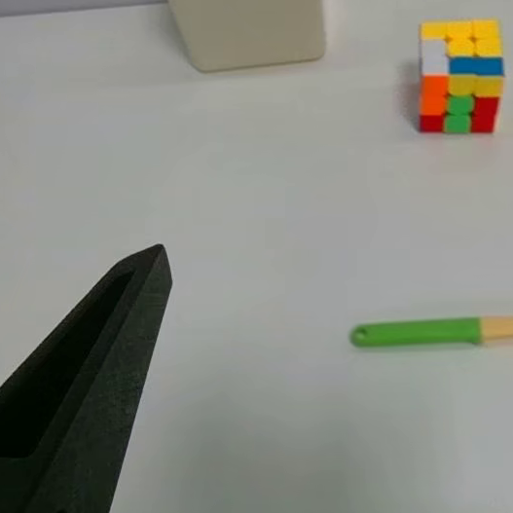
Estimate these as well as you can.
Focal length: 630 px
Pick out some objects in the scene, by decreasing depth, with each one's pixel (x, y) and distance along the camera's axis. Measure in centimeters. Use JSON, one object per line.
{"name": "wooden block", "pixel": [458, 84], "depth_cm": 42.5}
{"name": "rubik's cube", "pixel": [462, 73], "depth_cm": 42.1}

